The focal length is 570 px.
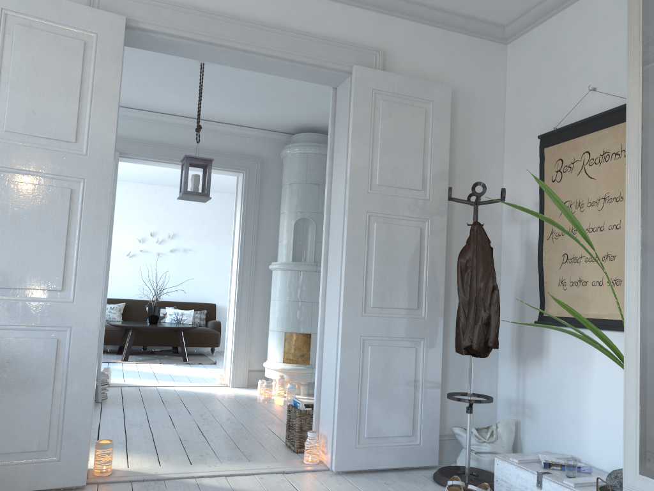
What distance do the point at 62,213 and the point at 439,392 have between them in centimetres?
230

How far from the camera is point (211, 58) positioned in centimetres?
326

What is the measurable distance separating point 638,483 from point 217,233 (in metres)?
8.85

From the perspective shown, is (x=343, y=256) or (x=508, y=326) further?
(x=508, y=326)

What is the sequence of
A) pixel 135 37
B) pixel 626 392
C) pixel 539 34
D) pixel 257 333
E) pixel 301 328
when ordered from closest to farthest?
1. pixel 626 392
2. pixel 135 37
3. pixel 539 34
4. pixel 301 328
5. pixel 257 333

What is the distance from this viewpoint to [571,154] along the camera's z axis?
3.15m

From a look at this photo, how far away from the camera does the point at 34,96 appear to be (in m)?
2.67

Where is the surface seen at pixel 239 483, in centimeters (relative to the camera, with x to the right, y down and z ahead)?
(-45, 117, 292)

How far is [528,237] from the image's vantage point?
349 centimetres

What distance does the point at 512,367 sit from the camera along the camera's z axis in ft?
11.6

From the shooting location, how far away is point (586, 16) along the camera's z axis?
125 inches

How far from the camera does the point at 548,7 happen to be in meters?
3.38

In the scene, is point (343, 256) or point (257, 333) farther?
point (257, 333)

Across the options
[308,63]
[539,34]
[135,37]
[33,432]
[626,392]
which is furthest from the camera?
[539,34]

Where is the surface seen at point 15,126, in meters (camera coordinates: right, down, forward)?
(-1.45, -0.60, 2.62)

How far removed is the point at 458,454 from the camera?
350cm

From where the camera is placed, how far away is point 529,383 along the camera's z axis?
3.37 metres

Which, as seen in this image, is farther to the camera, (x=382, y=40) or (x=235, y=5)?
(x=382, y=40)

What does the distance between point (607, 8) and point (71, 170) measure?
2905 millimetres

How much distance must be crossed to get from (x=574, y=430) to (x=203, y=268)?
7.80 metres

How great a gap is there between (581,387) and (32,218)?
2.88 metres

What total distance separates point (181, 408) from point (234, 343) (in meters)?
1.37

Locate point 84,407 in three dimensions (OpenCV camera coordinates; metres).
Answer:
(-1.16, 0.73, 2.71)
